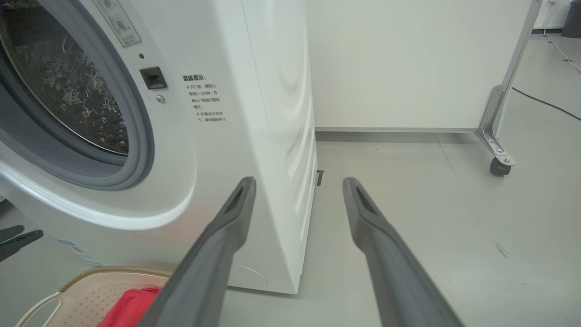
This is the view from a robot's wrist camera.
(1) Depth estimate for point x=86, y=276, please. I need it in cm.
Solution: The camera is 44 centimeters from point x=86, y=276.
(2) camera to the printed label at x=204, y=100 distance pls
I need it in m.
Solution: I'd say 0.22 meters.
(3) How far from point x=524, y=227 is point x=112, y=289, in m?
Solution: Straight line: 1.04 meters.
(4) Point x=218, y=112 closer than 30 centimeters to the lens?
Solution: Yep.
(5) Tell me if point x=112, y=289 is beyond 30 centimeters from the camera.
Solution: Yep.
